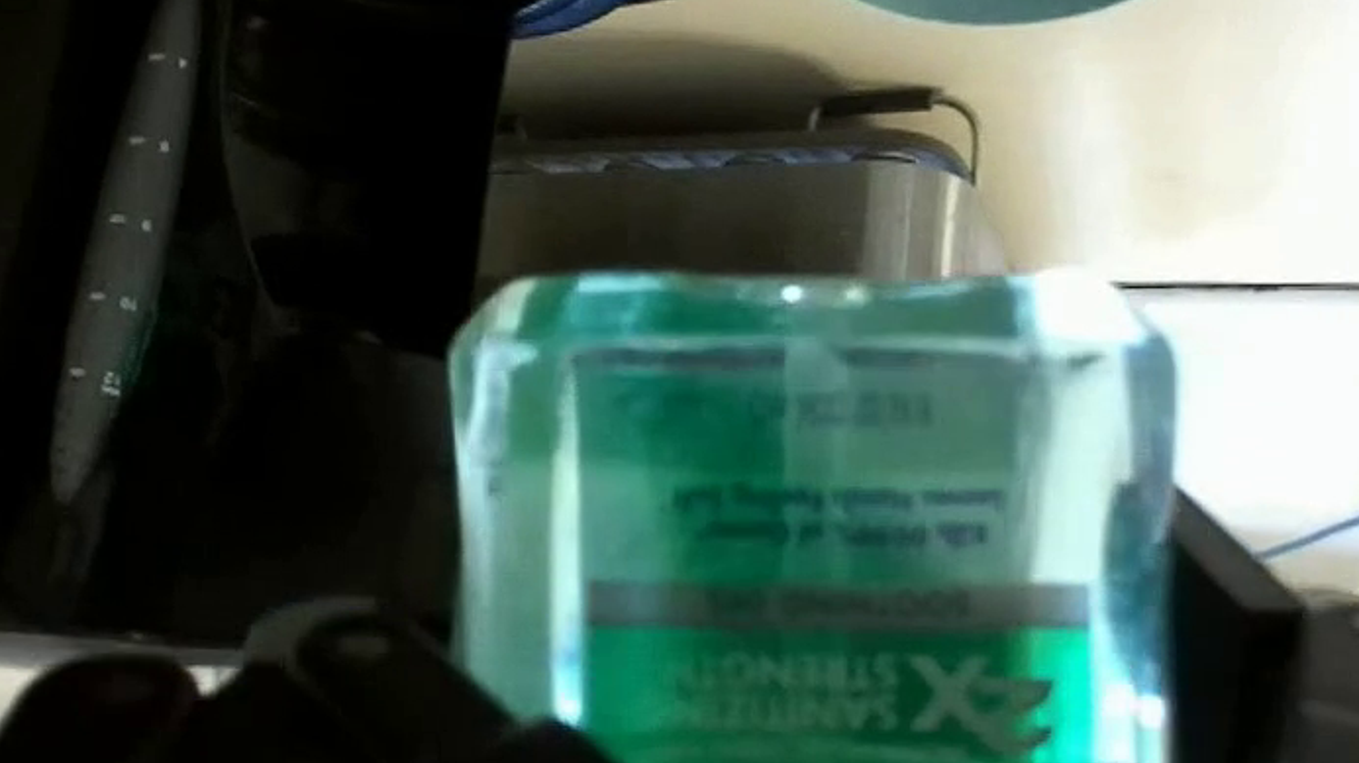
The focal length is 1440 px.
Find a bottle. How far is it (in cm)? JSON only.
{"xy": [820, 479], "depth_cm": 13.2}
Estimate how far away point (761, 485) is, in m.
0.13
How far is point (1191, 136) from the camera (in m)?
0.68
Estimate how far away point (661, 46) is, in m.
0.67
